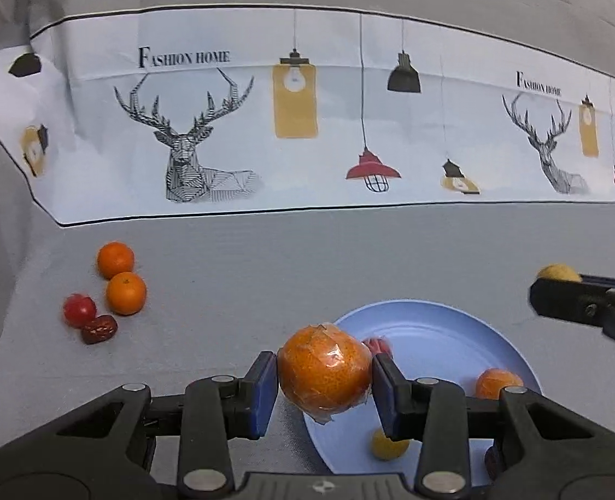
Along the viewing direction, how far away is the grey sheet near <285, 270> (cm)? 40.2 cm
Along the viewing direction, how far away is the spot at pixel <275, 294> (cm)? 37.7 cm
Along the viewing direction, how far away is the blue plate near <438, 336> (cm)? 34.2 cm
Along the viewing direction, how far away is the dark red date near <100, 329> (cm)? 30.1 cm
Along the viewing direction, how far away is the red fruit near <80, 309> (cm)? 30.4 cm
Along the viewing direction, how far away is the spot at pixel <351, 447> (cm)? 26.1 cm
